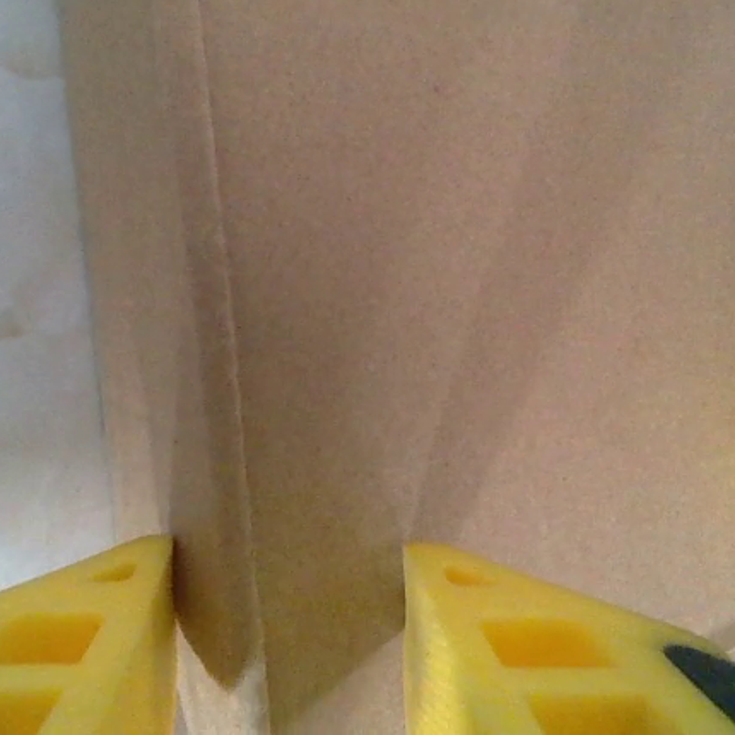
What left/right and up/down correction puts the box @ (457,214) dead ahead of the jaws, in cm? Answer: right 2.6 / up 4.2
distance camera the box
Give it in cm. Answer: 10.7
